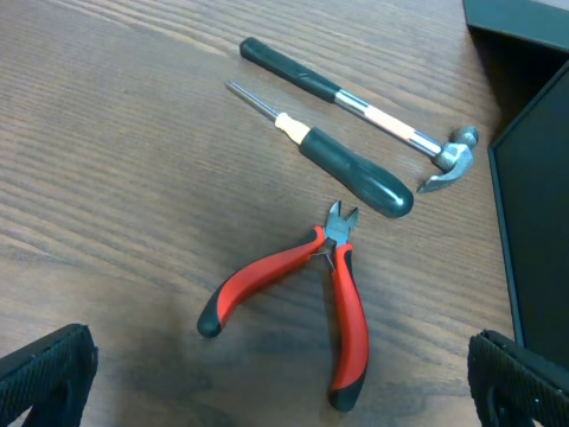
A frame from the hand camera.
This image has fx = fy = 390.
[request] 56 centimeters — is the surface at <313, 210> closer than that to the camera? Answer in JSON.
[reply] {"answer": true}
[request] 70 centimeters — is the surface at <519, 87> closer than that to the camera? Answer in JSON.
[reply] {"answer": true}
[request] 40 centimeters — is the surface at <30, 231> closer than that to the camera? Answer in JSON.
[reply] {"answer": true}
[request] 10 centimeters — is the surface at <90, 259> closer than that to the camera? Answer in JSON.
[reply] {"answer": false}
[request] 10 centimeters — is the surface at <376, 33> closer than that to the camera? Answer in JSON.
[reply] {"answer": false}
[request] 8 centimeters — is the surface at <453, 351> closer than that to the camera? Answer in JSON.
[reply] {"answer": false}
